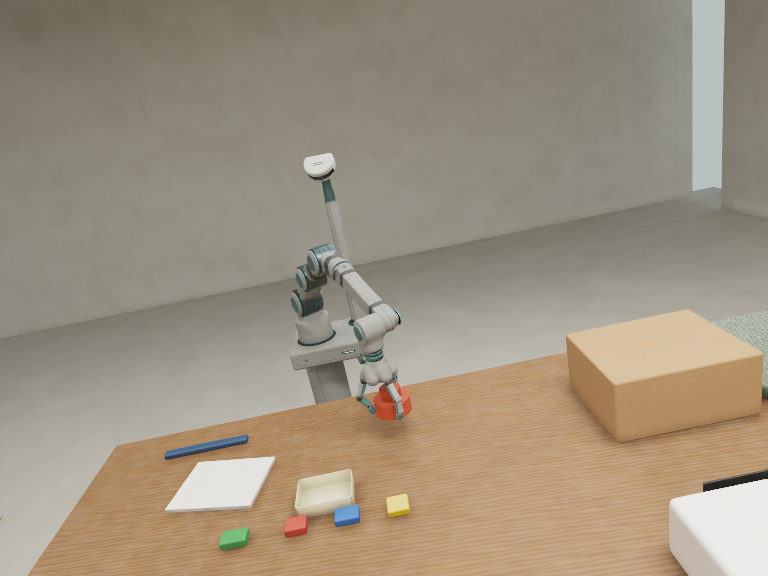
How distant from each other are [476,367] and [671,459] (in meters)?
2.221

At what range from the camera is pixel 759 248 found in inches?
180.99

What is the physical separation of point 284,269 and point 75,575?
5.202 m

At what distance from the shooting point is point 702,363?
143.5cm

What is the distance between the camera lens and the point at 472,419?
5.703 feet

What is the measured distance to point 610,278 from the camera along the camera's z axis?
4613 millimetres

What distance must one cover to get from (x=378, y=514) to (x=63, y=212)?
6168mm

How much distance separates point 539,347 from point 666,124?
13.641 ft

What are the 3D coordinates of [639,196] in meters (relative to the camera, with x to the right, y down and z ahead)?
(3.169, -1.135, 6.522)

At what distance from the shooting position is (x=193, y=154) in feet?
19.708

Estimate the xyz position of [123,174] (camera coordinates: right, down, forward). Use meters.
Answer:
(-2.985, -1.300, 6.024)

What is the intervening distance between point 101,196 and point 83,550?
5479mm

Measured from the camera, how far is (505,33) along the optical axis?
5824 mm

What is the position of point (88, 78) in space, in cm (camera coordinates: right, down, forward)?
(-319.5, -226.5, 568.5)

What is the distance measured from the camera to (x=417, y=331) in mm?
4355

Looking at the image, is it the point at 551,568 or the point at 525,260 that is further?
the point at 525,260

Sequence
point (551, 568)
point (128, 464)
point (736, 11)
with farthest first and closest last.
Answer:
point (736, 11) → point (128, 464) → point (551, 568)

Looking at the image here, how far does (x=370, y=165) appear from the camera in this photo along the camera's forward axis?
6.181 meters

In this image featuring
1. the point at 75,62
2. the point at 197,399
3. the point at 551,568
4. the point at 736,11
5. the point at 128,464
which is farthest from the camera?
the point at 75,62

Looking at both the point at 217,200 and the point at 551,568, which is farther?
the point at 217,200

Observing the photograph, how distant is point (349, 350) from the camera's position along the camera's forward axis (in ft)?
7.237

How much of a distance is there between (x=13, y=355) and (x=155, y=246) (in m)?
1.909
